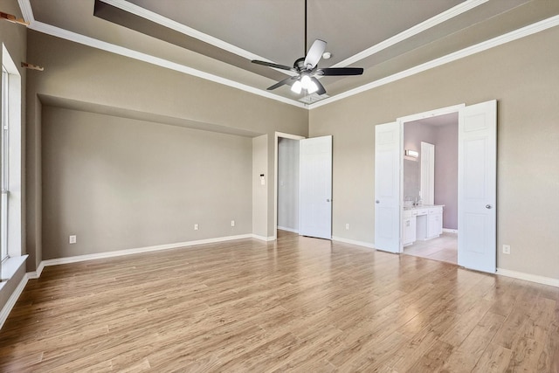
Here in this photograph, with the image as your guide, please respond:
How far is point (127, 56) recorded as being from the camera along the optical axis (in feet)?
13.0

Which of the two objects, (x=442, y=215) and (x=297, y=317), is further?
(x=442, y=215)

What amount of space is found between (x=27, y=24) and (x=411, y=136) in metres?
7.30

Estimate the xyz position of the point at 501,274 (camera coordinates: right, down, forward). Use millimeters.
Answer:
(3187, 1265, 3625)

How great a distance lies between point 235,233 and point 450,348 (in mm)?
4665

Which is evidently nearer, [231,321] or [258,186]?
[231,321]

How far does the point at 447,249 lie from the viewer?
5234 millimetres

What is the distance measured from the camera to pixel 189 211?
531 centimetres

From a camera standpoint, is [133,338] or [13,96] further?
[13,96]

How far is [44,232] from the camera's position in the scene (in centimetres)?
389

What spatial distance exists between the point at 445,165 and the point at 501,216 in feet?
14.7

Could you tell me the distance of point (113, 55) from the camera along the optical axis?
152 inches

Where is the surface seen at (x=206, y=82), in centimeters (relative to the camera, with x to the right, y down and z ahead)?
(-139, -198, 482)

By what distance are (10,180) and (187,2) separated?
9.73ft

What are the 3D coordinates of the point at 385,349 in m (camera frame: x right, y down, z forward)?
(0.83, 1.28, 1.98)

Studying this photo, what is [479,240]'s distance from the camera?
12.5ft

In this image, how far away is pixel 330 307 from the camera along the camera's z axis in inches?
105

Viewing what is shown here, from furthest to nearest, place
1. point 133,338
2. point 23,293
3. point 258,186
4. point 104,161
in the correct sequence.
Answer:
point 258,186 > point 104,161 > point 23,293 > point 133,338

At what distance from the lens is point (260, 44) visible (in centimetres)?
389

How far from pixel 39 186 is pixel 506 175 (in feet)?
22.2

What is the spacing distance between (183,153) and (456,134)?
7487 mm

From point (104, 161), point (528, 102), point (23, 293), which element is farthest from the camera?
point (104, 161)

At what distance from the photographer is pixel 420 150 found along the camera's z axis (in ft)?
23.4
